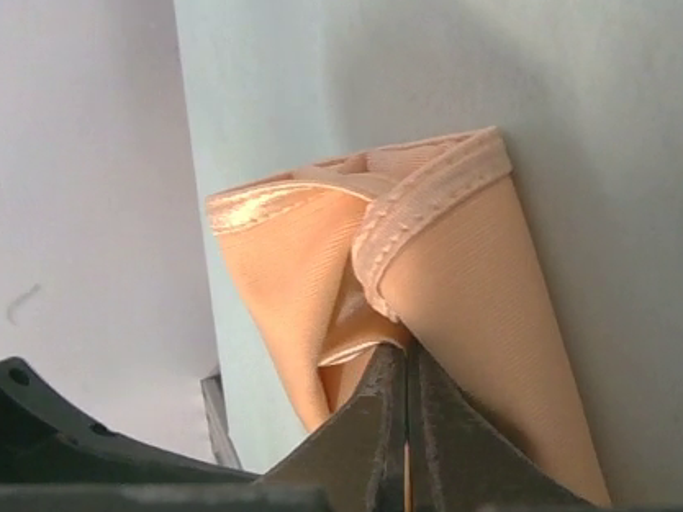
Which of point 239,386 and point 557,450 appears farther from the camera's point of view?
point 239,386

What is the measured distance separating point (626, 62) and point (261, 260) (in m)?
0.08

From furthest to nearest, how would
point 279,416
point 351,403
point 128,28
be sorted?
point 128,28 → point 279,416 → point 351,403

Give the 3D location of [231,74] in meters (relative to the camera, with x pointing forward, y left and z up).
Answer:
(0.286, 0.042, 0.072)

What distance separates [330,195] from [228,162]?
0.20 meters

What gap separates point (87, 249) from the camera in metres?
0.51

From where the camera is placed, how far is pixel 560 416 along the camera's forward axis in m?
0.11

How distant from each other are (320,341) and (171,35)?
1.151 feet

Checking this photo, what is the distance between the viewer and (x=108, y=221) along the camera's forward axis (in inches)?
19.69

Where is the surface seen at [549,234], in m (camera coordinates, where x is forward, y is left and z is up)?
(0.110, -0.033, 0.003)

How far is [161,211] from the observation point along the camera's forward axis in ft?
1.68

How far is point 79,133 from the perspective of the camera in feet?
1.51

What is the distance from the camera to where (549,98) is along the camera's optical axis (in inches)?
4.02

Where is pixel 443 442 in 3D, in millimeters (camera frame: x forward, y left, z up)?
(90, -13, -24)

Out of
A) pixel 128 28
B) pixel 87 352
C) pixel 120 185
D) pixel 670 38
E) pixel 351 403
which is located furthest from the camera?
pixel 87 352

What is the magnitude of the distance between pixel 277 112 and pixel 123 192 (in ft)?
0.93

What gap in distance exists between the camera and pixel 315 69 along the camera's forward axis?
194 millimetres

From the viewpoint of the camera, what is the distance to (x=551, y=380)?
4.35 inches

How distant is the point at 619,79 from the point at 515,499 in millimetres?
54

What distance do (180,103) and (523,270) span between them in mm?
395

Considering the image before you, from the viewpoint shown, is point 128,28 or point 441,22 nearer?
point 441,22

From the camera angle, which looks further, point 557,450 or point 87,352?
point 87,352

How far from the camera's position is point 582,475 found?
10.8 cm
